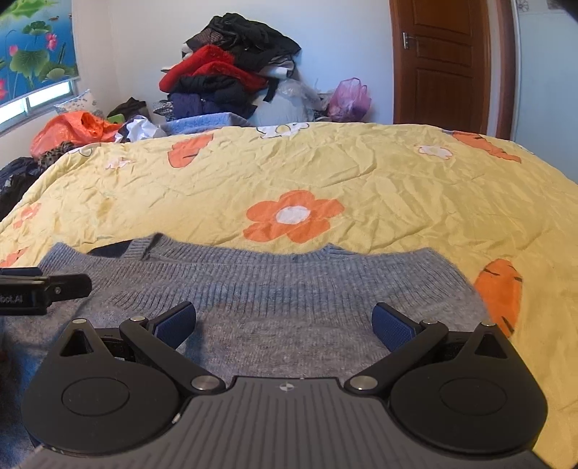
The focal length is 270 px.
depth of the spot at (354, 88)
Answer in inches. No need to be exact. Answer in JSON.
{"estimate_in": 65}
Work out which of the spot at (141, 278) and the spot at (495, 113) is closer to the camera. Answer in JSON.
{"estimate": "spot at (141, 278)"}
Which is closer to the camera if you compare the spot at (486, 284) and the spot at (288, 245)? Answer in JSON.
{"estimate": "spot at (486, 284)"}
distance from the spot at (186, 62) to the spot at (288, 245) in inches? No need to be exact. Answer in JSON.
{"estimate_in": 67}
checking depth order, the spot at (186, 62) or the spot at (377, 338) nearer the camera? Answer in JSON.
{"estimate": "spot at (377, 338)"}
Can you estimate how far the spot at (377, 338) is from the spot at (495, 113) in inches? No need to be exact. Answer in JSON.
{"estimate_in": 102}
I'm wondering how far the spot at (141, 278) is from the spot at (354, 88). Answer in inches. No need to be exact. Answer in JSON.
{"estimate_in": 76}
